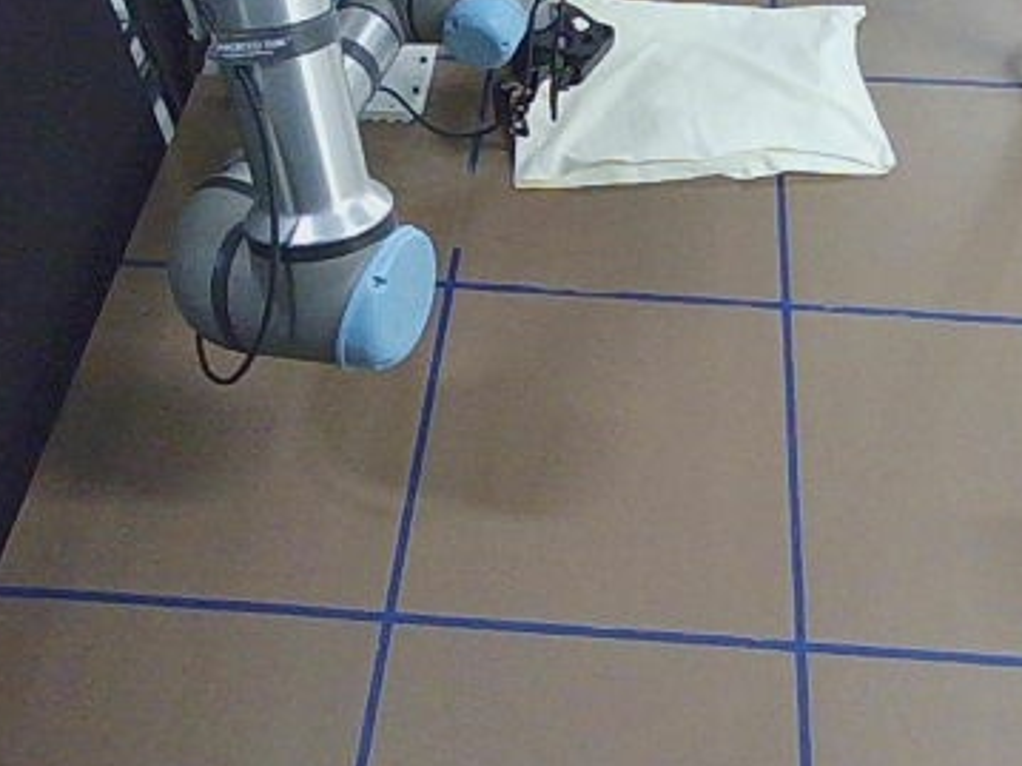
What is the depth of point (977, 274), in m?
1.268
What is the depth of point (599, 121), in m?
1.396
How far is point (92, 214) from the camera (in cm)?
127.8
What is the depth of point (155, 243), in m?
1.283
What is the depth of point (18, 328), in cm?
113.1
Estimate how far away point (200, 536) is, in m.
1.069
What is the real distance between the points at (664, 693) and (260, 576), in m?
0.414
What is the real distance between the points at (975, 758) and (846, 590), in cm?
18.3
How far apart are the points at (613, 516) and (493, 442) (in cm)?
15.4
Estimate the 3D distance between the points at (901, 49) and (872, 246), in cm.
37.6
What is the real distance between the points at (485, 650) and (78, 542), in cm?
43.1
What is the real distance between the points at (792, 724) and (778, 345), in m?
0.419
